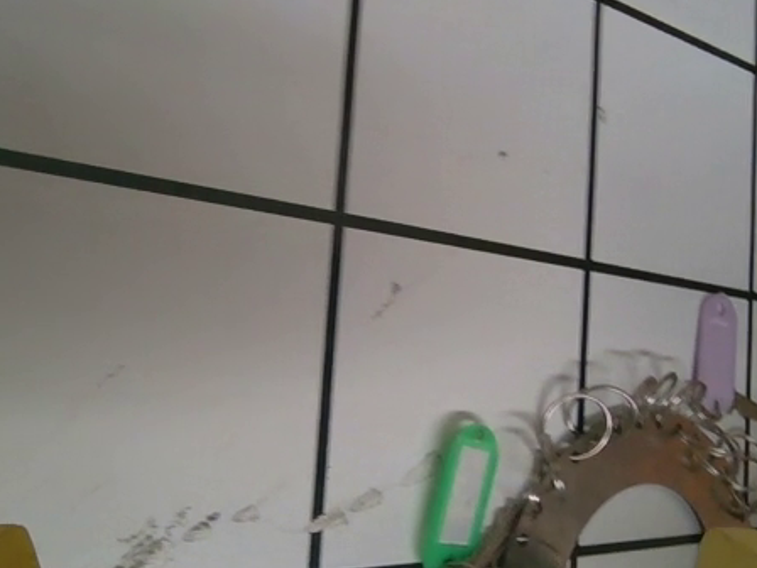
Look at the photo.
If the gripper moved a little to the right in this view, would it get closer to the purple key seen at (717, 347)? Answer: yes
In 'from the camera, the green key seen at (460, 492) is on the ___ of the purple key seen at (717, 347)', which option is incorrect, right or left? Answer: right
